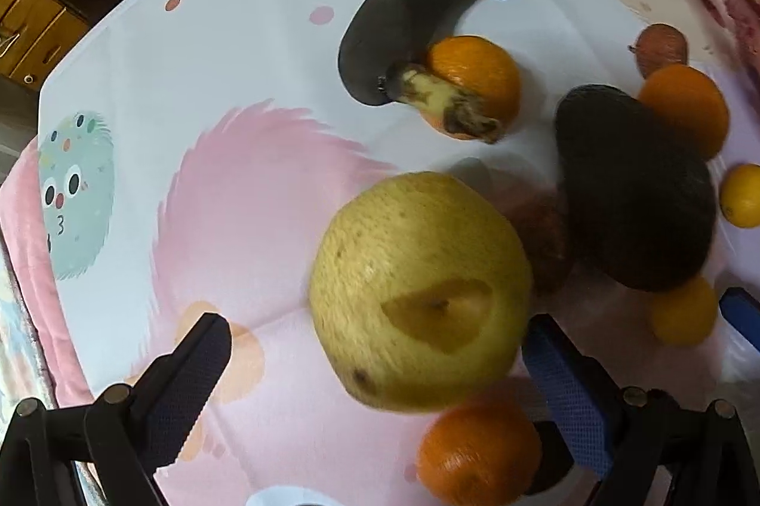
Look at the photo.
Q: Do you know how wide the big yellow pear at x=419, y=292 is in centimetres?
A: ~6.1 cm
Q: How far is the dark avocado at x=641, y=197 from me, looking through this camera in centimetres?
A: ~9.0 cm
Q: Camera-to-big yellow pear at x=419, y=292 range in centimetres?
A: ~8.9 cm
